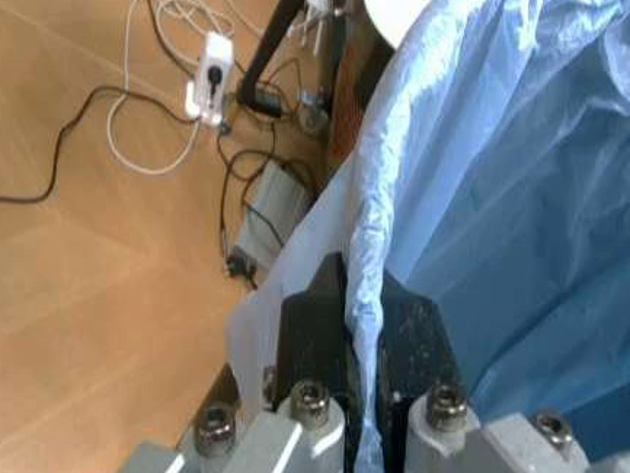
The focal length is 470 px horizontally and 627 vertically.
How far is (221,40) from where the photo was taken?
3.882 feet

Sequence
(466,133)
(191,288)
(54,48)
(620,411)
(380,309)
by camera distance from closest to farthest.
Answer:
(380,309)
(466,133)
(620,411)
(191,288)
(54,48)

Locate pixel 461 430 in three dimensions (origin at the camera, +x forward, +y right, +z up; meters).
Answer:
(0.083, 0.026, -0.026)

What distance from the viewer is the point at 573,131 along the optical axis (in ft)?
0.59

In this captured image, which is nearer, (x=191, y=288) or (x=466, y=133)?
(x=466, y=133)

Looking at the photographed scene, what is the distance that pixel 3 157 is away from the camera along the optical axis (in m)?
0.96

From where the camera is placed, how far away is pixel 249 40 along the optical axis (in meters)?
1.51

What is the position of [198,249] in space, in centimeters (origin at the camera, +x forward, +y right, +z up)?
(108.0, -26.6, -2.4)

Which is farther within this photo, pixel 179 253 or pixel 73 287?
pixel 179 253

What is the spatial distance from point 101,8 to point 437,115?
1.35m

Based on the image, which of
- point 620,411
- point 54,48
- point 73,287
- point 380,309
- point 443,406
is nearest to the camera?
point 443,406

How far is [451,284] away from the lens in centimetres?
22.3

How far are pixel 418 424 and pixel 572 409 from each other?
0.19 meters

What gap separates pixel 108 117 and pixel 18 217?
0.962 ft

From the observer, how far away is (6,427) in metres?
0.75

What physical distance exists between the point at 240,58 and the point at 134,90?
364 millimetres

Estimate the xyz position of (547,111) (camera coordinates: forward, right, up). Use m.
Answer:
(0.175, 0.085, 0.034)

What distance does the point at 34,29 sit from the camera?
113.9 cm

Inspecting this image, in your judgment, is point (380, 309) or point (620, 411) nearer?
point (380, 309)

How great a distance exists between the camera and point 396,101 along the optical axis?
12.0cm

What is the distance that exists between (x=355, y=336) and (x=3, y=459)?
841mm

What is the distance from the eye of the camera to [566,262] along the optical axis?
0.21 metres

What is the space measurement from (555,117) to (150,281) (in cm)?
92.7
